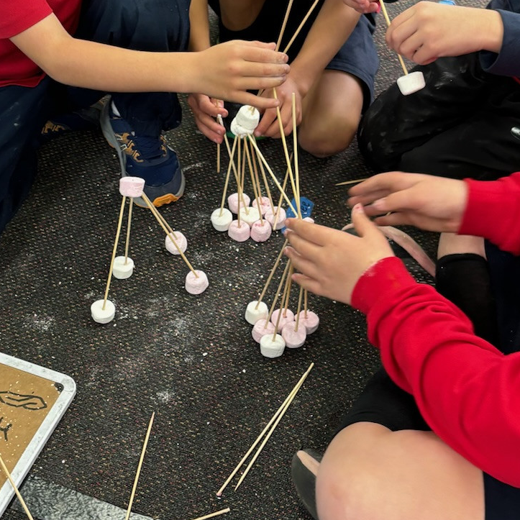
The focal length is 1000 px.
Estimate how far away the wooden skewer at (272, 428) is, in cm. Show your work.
Endpoints: (313, 362), (235, 488)
True span ≈ 21.9 cm
Span in the image = √((313 − 235)² + (488 − 362)²) = 148 px
Distance from the camera = focal length × true span / span in the image = 1000 × 21.9 / 148 = 148.0 cm
